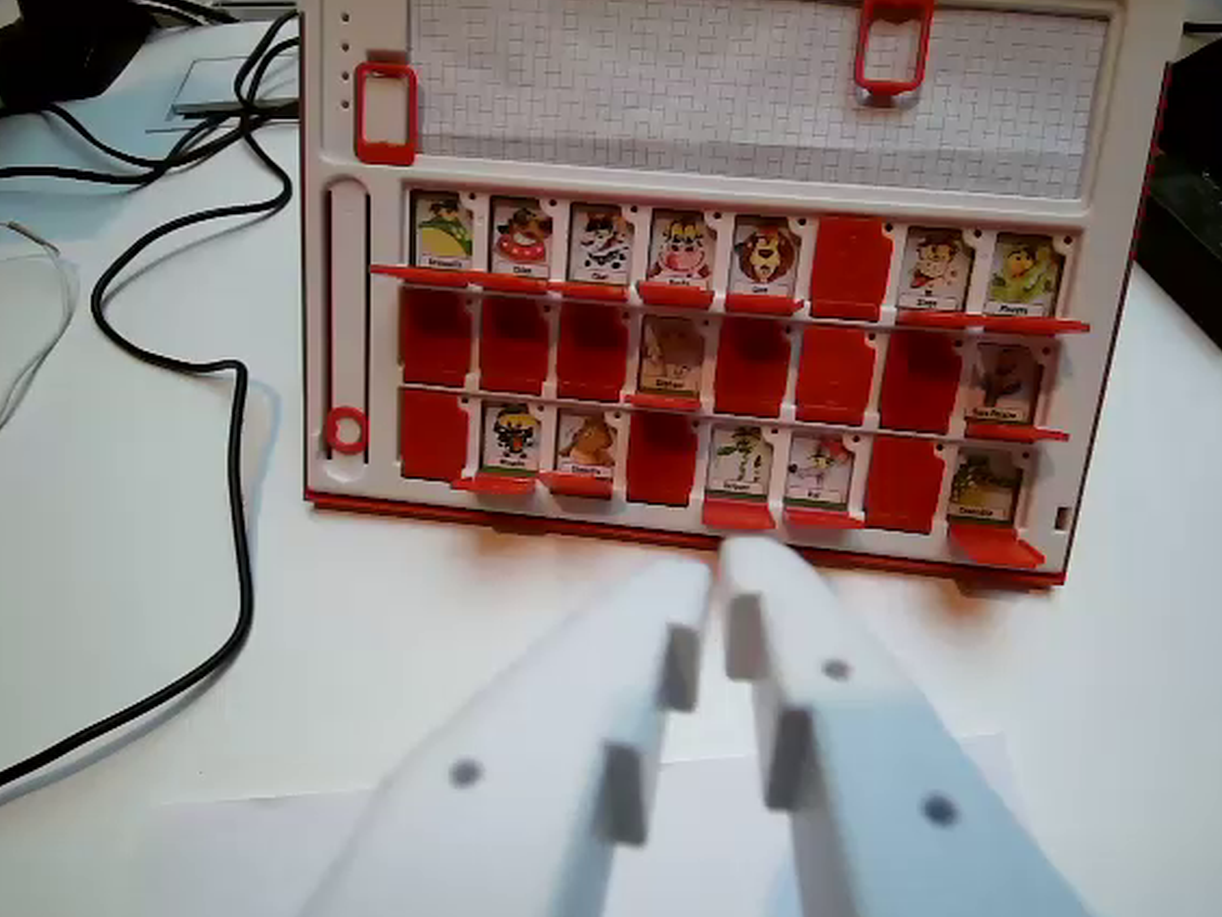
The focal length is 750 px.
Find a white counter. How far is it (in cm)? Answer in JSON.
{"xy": [111, 642], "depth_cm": 28.9}
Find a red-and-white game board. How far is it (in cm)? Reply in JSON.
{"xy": [718, 122], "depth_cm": 27.2}
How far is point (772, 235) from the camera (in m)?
0.282
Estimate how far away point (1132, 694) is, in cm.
27.4
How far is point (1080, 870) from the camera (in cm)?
24.0
